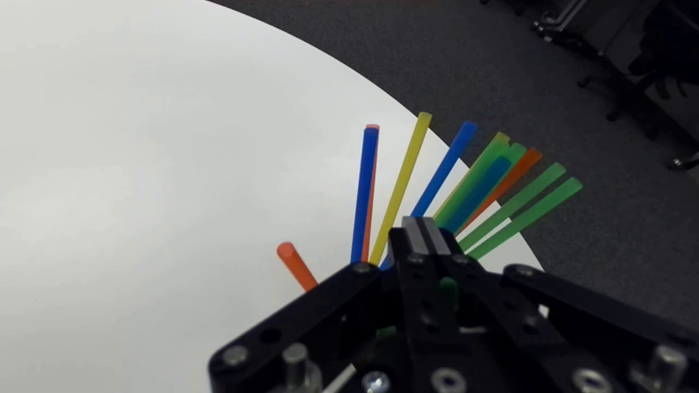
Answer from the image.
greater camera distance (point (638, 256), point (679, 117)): point (679, 117)
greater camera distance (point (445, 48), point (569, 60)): point (569, 60)
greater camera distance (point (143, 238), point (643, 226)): point (643, 226)
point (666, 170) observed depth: 2.4 meters
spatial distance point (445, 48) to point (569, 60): 1.3 meters
